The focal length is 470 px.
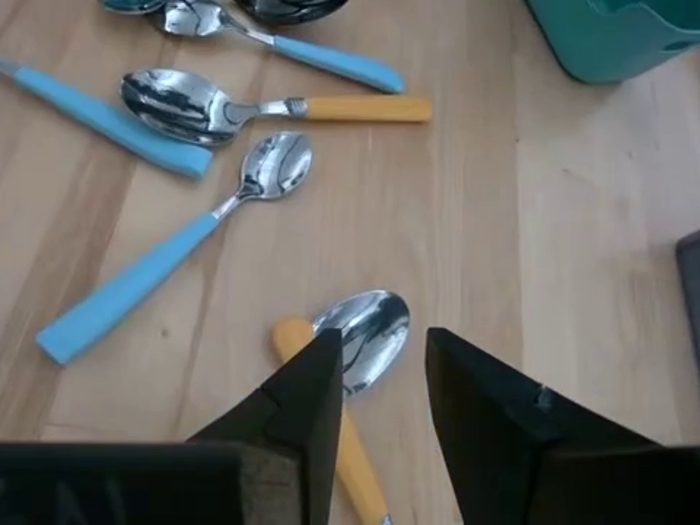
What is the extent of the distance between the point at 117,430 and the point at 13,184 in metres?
0.109

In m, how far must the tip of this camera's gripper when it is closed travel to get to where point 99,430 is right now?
0.131

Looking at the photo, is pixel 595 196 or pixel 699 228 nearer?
pixel 595 196

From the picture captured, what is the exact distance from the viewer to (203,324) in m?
0.206

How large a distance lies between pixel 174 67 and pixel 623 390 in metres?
0.336

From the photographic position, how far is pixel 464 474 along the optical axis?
0.275ft

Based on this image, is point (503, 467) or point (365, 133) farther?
point (365, 133)

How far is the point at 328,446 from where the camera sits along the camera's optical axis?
8.0 cm

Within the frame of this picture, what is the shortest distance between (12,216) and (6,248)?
0.046 ft

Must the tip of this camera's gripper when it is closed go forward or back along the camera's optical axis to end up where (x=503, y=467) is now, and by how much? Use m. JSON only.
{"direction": "back", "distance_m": 0.041}

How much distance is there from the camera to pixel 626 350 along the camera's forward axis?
328 millimetres

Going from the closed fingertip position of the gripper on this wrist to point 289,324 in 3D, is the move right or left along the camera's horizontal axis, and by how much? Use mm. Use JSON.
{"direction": "left", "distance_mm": 36}

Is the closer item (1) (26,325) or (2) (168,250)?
(1) (26,325)

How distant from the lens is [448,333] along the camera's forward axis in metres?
0.105

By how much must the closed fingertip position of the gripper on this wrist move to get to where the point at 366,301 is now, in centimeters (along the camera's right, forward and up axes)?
(0.0, 11.8, 0.1)

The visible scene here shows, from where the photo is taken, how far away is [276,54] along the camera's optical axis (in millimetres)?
275

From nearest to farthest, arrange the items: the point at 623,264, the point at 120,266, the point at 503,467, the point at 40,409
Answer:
the point at 503,467, the point at 40,409, the point at 120,266, the point at 623,264

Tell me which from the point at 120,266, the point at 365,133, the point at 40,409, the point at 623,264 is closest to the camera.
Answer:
the point at 40,409

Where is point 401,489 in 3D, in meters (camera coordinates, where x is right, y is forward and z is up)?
(0.024, 0.223, -0.107)

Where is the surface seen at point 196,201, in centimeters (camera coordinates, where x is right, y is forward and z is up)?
(-7.3, 22.3, 2.9)

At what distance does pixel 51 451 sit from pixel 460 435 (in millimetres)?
67

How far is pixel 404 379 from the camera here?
24.3cm

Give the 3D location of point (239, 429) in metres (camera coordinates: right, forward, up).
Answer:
(-0.014, 0.061, -0.022)

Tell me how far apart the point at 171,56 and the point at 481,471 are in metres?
0.247

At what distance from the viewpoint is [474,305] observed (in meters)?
0.280

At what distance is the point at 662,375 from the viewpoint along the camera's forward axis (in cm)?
33.8

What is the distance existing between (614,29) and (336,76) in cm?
23.4
